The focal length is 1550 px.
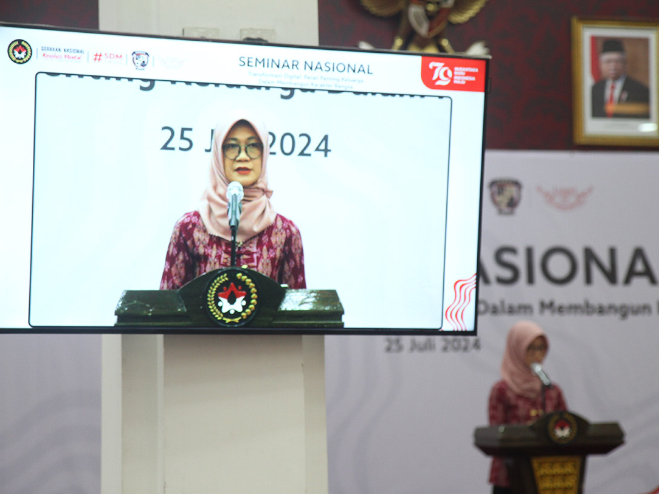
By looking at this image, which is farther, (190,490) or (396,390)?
(396,390)

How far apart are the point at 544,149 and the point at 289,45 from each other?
4743 mm

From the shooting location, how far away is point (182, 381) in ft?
12.8

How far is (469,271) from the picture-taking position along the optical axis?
4106 mm

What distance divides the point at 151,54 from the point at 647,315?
16.8 feet

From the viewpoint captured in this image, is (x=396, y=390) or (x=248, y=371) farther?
(x=396, y=390)

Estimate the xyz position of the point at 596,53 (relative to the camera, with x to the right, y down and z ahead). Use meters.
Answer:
(1.47, -1.07, 8.56)

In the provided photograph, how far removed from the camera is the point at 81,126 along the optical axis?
371 cm

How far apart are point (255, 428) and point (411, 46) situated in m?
4.54

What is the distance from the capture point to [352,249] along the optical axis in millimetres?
3980

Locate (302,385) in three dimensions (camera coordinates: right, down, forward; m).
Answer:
(-0.07, 0.36, 4.04)

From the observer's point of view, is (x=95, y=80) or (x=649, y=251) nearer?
(x=95, y=80)

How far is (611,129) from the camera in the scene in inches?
334

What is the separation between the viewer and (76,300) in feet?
11.9

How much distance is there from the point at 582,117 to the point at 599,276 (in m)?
0.89

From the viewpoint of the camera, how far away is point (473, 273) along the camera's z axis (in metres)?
4.11

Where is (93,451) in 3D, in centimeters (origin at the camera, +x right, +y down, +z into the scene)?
(-110, 95, 723)

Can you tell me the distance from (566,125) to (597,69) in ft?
1.15

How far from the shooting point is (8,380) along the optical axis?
23.4 ft

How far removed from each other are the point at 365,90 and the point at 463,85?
0.94 feet

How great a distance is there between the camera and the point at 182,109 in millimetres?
3793
